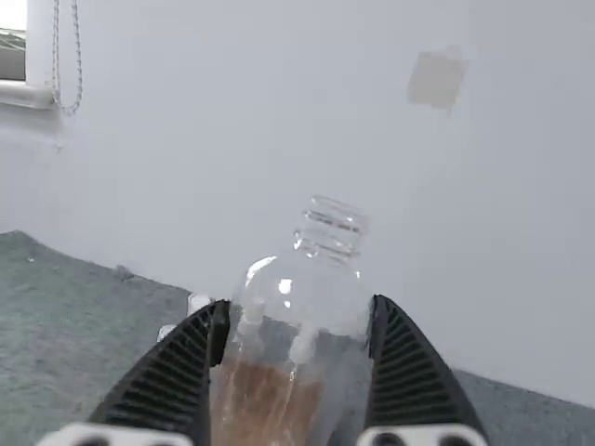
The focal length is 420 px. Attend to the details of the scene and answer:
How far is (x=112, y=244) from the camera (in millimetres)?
695

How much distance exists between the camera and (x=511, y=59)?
1.576ft

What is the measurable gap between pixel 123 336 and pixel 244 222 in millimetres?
222

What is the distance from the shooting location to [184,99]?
0.608m

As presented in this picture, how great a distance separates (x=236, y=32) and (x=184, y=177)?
219 millimetres

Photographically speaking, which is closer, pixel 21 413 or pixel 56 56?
pixel 21 413

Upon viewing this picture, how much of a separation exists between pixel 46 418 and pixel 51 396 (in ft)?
0.111

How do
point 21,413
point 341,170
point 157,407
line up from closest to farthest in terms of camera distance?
point 157,407 < point 21,413 < point 341,170

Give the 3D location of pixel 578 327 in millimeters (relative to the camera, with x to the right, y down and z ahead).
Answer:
(329, 126, 509)

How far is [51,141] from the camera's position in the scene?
68.9cm

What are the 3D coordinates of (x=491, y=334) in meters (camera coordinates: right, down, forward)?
(0.237, 0.143, 0.539)

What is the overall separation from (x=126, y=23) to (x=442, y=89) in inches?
17.98

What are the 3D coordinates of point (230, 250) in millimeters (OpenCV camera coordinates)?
(-115, 40, 631)

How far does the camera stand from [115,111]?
642 mm

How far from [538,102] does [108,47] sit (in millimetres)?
594

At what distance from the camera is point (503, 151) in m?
0.499

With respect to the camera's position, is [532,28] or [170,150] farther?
[170,150]

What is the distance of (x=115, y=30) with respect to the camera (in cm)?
62.0

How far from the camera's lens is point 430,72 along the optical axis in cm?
50.8

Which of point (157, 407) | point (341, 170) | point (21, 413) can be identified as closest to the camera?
point (157, 407)

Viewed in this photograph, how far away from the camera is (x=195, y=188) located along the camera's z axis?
0.629 metres

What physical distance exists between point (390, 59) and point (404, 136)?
95 mm
